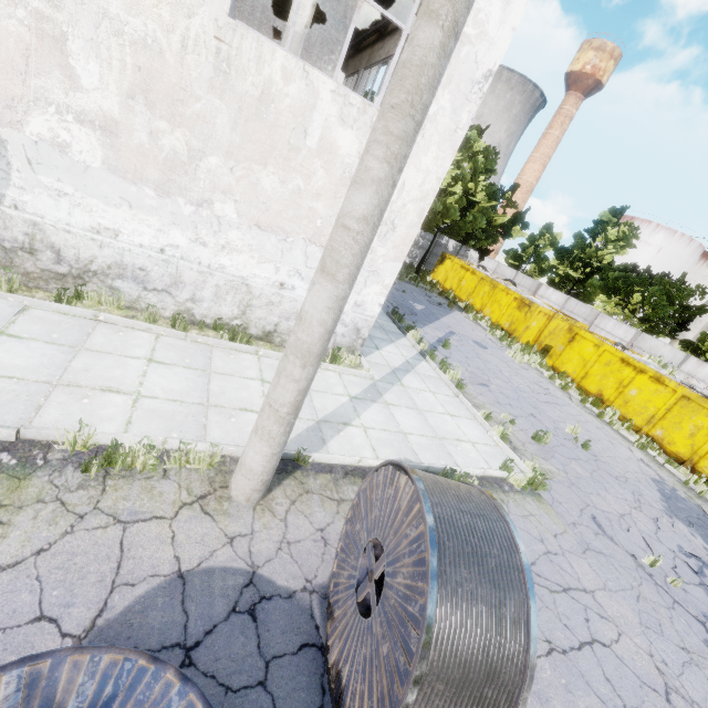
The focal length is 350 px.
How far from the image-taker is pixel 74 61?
17.3 ft

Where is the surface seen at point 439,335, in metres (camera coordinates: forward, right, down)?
(15.96, 3.87, -0.82)

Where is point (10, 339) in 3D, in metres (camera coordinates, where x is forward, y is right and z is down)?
(5.31, -5.15, -0.22)

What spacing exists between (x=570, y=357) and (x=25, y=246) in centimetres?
2125

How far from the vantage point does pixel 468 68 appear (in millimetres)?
6816

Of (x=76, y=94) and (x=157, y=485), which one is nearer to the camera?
(x=157, y=485)

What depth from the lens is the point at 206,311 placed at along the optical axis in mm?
7766

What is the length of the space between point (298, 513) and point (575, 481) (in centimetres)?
773

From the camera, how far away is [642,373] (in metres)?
15.6

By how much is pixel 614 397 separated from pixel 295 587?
17759mm

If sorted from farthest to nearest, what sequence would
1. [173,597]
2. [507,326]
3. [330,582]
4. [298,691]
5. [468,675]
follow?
1. [507,326]
2. [330,582]
3. [173,597]
4. [298,691]
5. [468,675]

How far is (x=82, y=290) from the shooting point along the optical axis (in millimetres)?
6859

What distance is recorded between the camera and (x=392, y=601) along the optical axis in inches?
107

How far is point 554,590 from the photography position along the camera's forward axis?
548 cm

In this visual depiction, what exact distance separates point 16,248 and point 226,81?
15.3 feet

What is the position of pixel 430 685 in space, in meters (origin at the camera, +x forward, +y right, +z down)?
(2.26, 0.49, 2.11)

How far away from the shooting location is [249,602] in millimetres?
3602

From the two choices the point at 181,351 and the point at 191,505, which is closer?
the point at 191,505

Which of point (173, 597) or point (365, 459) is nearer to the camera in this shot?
point (173, 597)

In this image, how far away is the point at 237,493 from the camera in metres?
4.50

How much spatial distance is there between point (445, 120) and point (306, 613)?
8.56 metres

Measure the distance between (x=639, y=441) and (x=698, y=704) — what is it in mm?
11010

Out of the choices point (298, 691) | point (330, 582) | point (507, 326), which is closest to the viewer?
point (298, 691)
